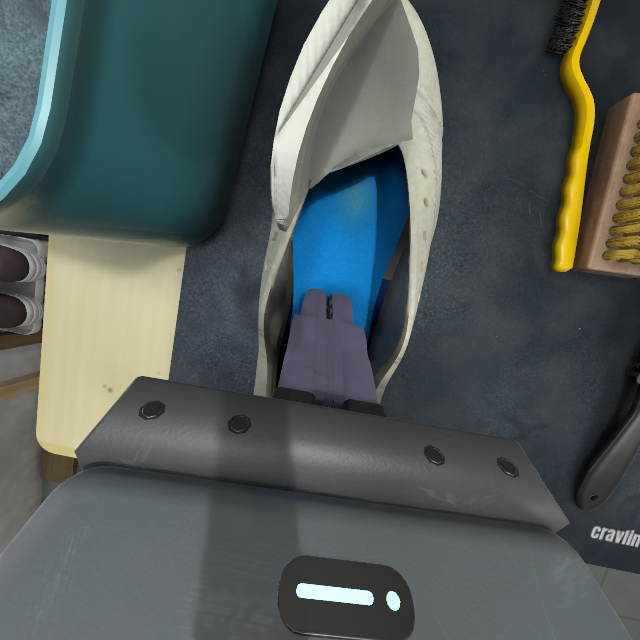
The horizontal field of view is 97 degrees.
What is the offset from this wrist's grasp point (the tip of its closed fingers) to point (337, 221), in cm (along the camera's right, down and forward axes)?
(0.9, -6.0, 2.8)

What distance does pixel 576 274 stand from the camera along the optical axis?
20.2 cm

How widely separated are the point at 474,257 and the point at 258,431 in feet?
0.664

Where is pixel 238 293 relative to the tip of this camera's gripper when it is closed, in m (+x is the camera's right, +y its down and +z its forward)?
(-0.063, -0.017, 0.057)

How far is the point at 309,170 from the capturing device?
12.1 centimetres

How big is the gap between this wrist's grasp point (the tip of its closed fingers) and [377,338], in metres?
0.053

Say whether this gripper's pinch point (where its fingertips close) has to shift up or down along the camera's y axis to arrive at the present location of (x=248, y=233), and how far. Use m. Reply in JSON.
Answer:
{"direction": "up", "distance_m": 0.060}

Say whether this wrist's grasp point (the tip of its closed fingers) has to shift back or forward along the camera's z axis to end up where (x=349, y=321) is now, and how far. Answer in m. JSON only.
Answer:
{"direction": "back", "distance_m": 0.030}

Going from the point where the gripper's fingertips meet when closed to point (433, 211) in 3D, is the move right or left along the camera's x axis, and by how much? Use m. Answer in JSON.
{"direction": "right", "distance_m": 0.054}

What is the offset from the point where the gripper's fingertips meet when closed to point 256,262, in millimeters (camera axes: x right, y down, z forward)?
(-49, -39, 53)

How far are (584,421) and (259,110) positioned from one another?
0.333 m

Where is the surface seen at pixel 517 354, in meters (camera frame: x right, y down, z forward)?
(0.149, 0.026, 0.211)

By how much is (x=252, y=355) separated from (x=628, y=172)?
27.7 cm

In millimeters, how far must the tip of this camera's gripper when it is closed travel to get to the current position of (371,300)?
48

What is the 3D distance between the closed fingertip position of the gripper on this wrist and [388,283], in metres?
0.064

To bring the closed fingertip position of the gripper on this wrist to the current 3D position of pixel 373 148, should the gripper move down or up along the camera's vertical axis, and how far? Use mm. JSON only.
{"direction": "up", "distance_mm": 77}

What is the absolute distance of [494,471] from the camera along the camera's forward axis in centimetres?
6.2

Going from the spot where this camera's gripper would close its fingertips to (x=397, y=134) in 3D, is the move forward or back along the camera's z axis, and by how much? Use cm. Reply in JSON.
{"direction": "back", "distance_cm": 2.6}

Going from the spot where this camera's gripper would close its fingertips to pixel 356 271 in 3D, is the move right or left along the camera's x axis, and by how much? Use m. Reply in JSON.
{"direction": "right", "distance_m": 0.022}

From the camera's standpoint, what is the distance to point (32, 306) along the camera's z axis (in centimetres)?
55.8
